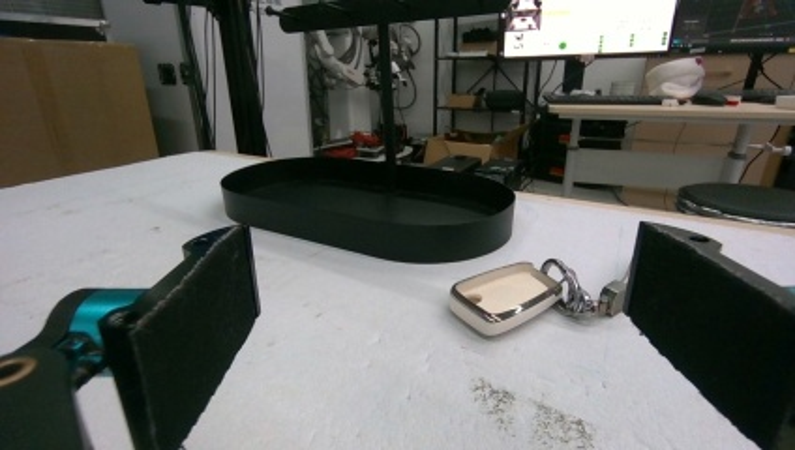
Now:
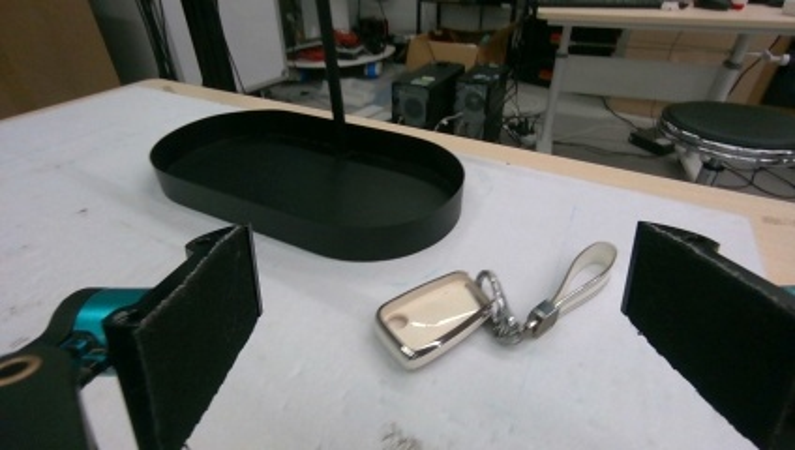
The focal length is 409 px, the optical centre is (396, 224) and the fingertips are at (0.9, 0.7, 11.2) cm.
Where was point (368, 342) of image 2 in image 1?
[443, 318]
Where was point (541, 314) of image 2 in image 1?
[614, 289]
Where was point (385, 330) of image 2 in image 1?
[463, 300]
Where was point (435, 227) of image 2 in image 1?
[491, 235]
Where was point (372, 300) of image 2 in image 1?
[439, 290]
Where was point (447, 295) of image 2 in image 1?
[515, 280]
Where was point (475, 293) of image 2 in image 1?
[542, 280]
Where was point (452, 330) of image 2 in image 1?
[529, 301]
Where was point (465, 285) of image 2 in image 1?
[531, 275]
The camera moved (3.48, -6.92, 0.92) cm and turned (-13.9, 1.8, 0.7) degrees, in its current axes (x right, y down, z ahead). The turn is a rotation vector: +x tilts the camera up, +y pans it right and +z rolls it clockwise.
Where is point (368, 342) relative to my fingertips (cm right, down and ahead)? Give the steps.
In image 1: (443, 318)
Lens distortion: small
With the camera's turn undone = (443, 318) rotated by (13.9, -1.8, -0.7) degrees = (429, 217)
Parallax in y = 217 − 342 = -125 px
Pixels from centre = 217 − 224 = -7 px
Depth = (focal length × move down − pixels from centre × move ahead) / parallax = (409 × (-6.92) − (-7) × 0.92) / (-125) = (-2830.28 − (-6.44)) / (-125) = -2823.84 / (-125) = 22.6 cm
Right of the camera = (x − centre x) × depth / focal length = (368 − 396) × 22.6 / 409 = -1.5 cm
Down from the camera = (y − centre y) × depth / focal length = (342 − 224) × 22.6 / 409 = 6.5 cm
From the fingertips = (right, down, depth) − fingertips = (-1.5, 6.5, 22.6) − (0.9, 0.7, 11.2) = (-2.4, 5.8, 11.4) cm
Between the fingers? no
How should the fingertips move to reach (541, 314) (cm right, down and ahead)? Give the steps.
In image 1: (614, 289)
Lens distortion: small
With the camera's turn undone = (614, 289) rotated by (13.9, -1.8, -0.7) degrees = (596, 186)
Parallax in y = 186 − 314 = -128 px
Pixels from centre = 186 − 224 = -38 px
Depth = (focal length × move down − pixels from centre × move ahead) / parallax = (409 × (-6.92) − (-38) × 0.92) / (-128) = (-2830.28 − (-34.96)) / (-128) = -2795.32 / (-128) = 21.8 cm
Right of the camera = (x − centre x) × depth / focal length = (541 − 396) × 21.8 / 409 = 7.7 cm
Down from the camera = (y − centre y) × depth / focal length = (314 − 224) × 21.8 / 409 = 4.8 cm
From the fingertips = (right, down, depth) − fingertips = (7.7, 4.8, 21.8) − (0.9, 0.7, 11.2) = (6.8, 4.1, 10.6) cm
Between the fingers? no
